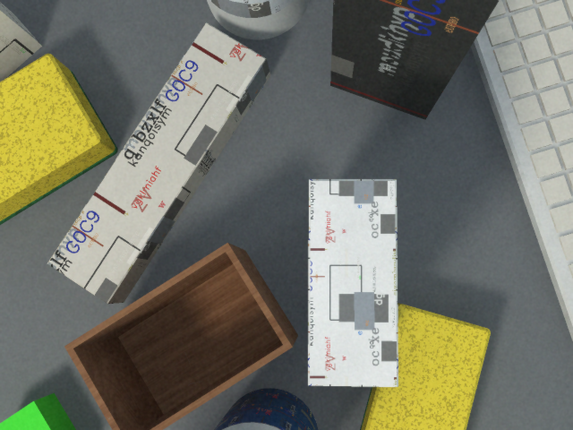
Query: ok so the spot at 325,326 and the box located at 161,166, which one is further away from the camera in this shot
Tell me briefly.
Result: The box located at 161,166.
Query: how much further back is the spot at 16,207 compared to the spot at 200,272
Tell me briefly.
Result: 6.3cm, approximately.
Query: What distance is the spot at 269,408 from the camera at? Tell me briefly.
Result: I'd estimate 38.0cm.
Query: If I'm looking through this camera, how far away is the bin located at 183,342? Tell me briefly.
Result: The camera is 46.1cm from the bin located at 183,342.
Query: distance camera the spot at 74,116
Tell me briefly.
Result: It's 44.3cm away.
Query: How far is the spot at 568,412 from me, looking through this camera? Tell me briefly.
Result: I'd estimate 44.6cm.
